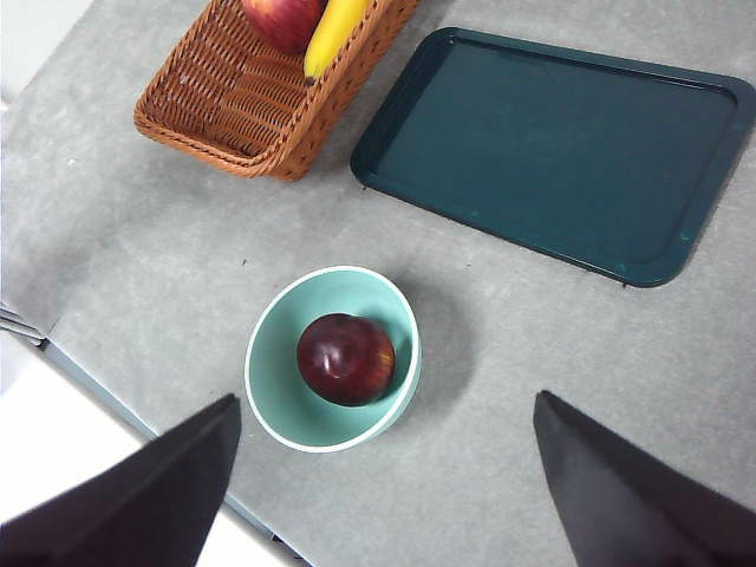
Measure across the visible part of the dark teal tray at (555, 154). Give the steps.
Actual span ≈ 26.9 cm
Opposite edges: (400, 77), (720, 195)
Span in the image = √((720 - 400)² + (195 - 77)²) = 341 px
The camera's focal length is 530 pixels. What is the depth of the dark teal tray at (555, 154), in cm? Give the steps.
Distance = focal length × actual span / span in the image = 530 × 26.9 / 341 = 41.8 cm
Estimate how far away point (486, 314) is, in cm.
36.7
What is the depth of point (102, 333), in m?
0.488
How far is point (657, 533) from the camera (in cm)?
7.6
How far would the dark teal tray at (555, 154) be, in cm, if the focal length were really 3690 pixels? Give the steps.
Distance = focal length × actual span / span in the image = 3690 × 26.9 / 341 = 291.1 cm
